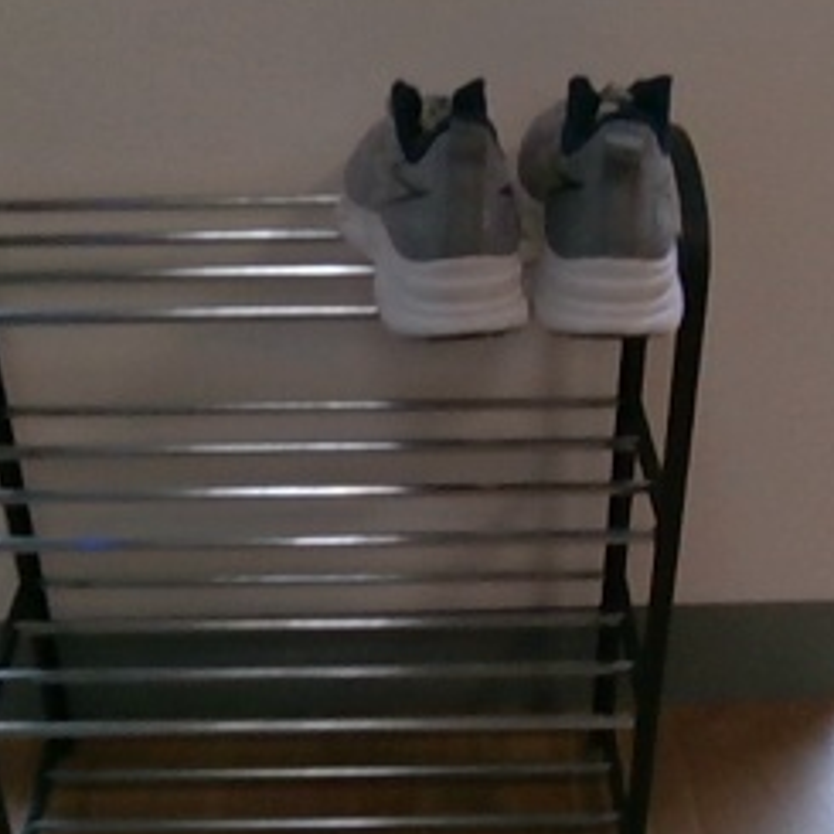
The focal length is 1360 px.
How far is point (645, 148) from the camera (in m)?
0.706
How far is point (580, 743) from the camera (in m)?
1.162
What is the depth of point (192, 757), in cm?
114.8
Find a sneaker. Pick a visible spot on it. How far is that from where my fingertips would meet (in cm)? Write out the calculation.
Where the fingertips would meet: at (529, 817), depth ≈ 10.0 cm
Sneaker: at (427, 199), depth ≈ 73.9 cm
Ahead = object depth − fingertip depth = 73.9 − 10.0 = 63.9 cm
Right of the fingertips ≈ -0.6 cm
Down from the fingertips ≈ -19.4 cm
Distance = √(ahead² + right² + down²) = √(63.9² + (-0.6)² + (-19.4)²) = 66.8 cm
